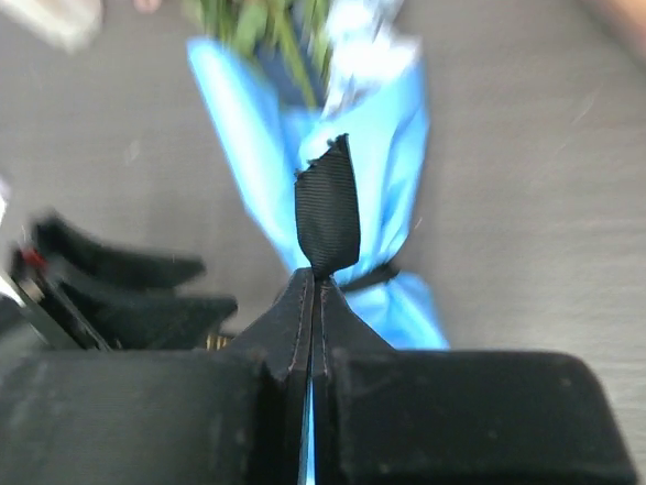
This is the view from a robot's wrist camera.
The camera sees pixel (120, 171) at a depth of 44.2 centimeters.
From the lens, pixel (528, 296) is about 33.0 centimeters away.
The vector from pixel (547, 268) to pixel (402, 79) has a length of 18.0 centimeters.
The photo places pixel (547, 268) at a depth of 32.9 centimeters.
